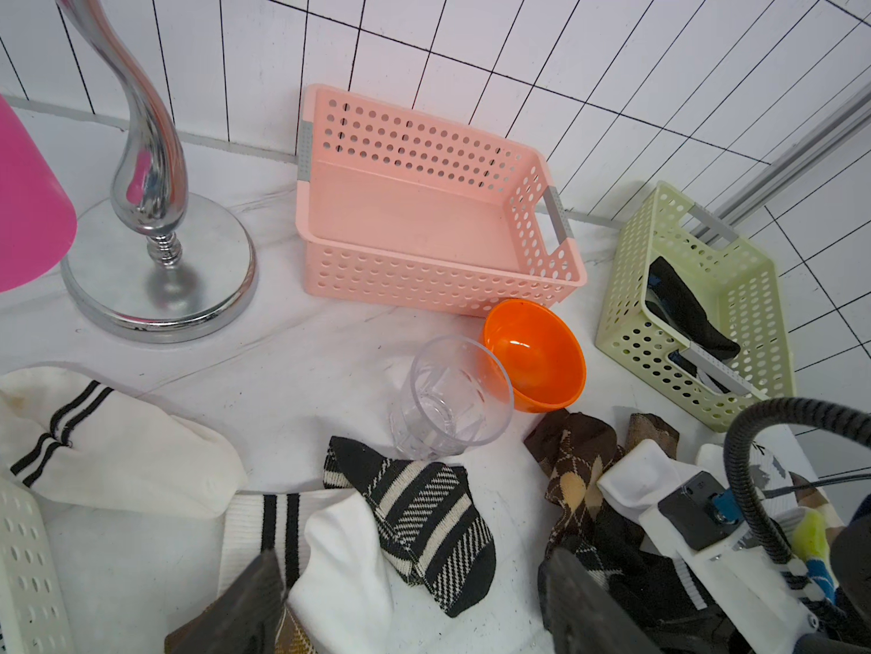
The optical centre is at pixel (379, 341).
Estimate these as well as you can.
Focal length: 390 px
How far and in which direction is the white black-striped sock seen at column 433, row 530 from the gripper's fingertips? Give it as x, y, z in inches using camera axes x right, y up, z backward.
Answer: (1.0, -3.1, -7.9)
